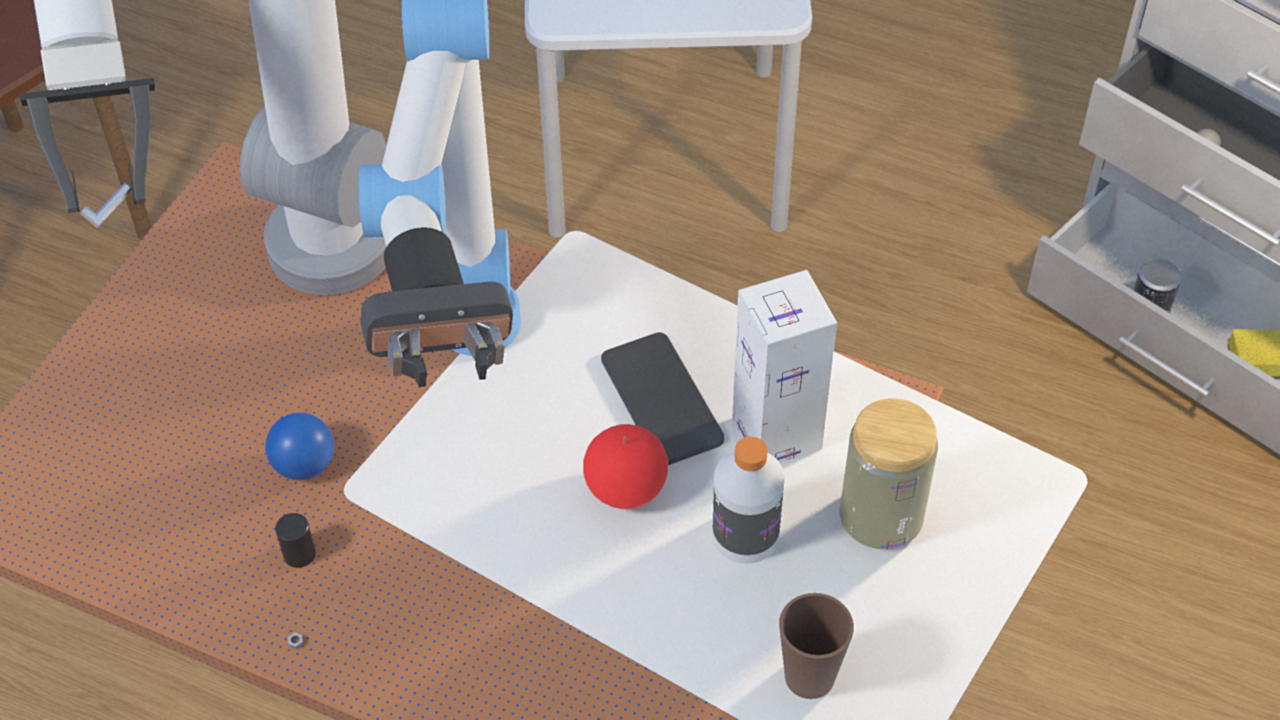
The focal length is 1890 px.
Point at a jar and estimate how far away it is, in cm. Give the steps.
Pixel: (888, 473)
Opposite edges: (845, 467), (931, 479)
Span in the image = sqrt((931 - 845)**2 + (479 - 467)**2) = 87 px
Real span ~ 7.9 cm
Distance from the camera = focal length * real span / span in the image = 1890 * 7.9 / 87 = 171.6 cm
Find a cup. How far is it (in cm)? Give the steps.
Pixel: (814, 635)
Opposite edges: (816, 593), (816, 698)
Span in the image = 698 - 593 = 105 px
Real span ~ 9.8 cm
Distance from the camera = focal length * real span / span in the image = 1890 * 9.8 / 105 = 176.4 cm
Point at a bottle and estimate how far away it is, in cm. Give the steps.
Pixel: (747, 502)
Opposite edges: (713, 498), (782, 501)
Span in the image = sqrt((782 - 713)**2 + (501 - 498)**2) = 69 px
Real span ~ 6.3 cm
Distance from the camera = focal length * real span / span in the image = 1890 * 6.3 / 69 = 172.6 cm
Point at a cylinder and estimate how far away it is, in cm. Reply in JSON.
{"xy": [295, 540], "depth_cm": 176.6}
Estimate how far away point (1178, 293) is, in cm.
311.1
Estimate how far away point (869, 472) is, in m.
1.716
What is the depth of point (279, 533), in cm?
176.9
